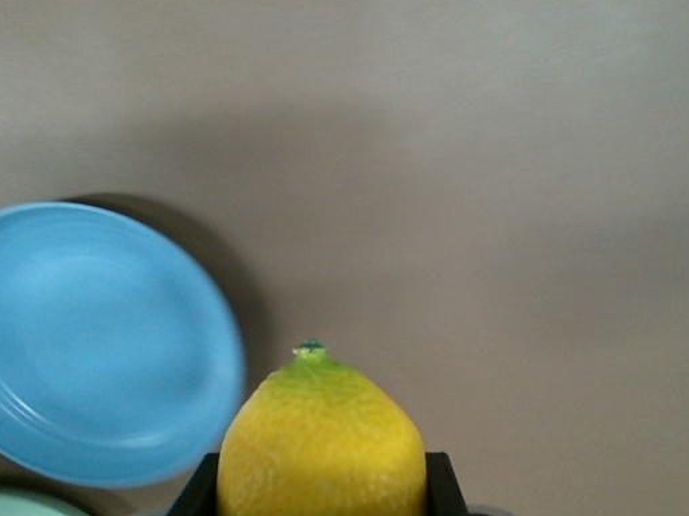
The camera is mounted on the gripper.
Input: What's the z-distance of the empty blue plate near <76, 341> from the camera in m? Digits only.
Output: 0.340
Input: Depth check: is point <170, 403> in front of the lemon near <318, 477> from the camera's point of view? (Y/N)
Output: N
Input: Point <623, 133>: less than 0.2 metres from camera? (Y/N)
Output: N
